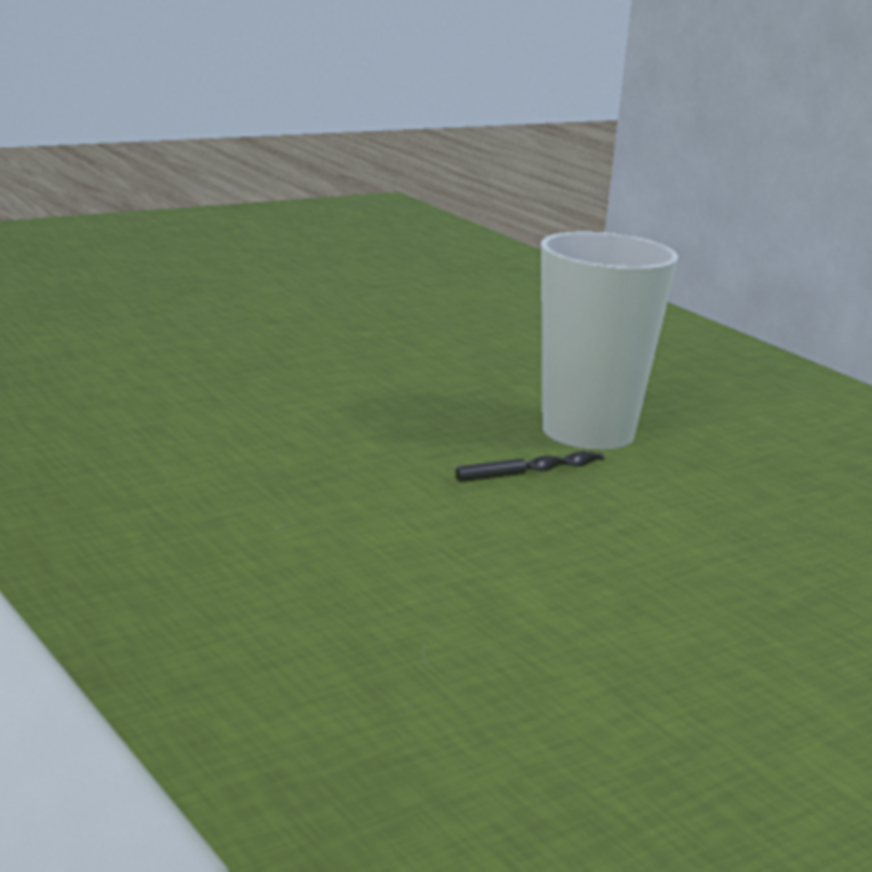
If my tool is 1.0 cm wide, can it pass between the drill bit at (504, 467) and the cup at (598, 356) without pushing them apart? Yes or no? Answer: Yes
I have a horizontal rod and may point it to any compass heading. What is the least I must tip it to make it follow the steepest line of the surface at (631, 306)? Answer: 84°
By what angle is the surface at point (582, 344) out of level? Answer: 84°
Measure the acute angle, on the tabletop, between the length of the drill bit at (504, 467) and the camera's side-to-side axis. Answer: 25°
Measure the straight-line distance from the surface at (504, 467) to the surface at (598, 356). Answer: 8.4 cm
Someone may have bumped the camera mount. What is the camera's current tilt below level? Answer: 22°
